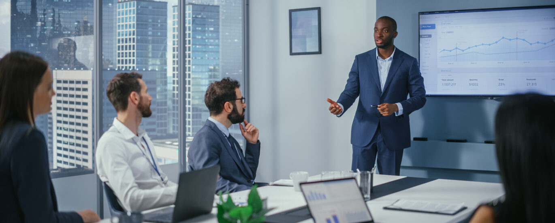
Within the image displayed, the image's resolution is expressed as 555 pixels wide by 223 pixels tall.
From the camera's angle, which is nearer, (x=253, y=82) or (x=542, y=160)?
(x=542, y=160)

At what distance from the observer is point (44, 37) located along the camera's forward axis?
11.8 feet

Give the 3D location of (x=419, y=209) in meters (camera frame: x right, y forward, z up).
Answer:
(0.59, 2.03, -0.41)

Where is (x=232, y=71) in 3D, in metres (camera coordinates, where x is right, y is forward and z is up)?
(-0.52, 5.55, 0.46)

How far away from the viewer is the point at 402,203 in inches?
85.3

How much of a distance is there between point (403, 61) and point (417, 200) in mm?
2007

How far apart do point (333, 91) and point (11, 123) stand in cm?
390

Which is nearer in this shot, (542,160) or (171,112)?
(542,160)

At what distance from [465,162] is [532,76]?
3.02ft

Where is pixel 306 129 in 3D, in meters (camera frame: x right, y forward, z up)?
(0.32, 5.47, -0.21)

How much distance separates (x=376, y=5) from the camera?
4.76 metres

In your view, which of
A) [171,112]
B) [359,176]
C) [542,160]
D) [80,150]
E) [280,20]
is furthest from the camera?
[280,20]

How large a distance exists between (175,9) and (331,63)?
1737 millimetres

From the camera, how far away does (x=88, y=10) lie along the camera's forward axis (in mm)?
3869

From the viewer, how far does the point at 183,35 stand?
479 cm

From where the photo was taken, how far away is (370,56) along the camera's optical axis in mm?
4133

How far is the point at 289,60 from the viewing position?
217 inches

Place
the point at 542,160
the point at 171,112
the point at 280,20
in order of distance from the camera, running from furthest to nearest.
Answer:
the point at 280,20
the point at 171,112
the point at 542,160

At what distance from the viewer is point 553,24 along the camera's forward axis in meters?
3.99

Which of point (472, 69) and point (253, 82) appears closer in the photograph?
point (472, 69)

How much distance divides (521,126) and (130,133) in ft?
5.86

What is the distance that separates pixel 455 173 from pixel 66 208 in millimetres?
3351

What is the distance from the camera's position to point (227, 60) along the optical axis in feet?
18.0
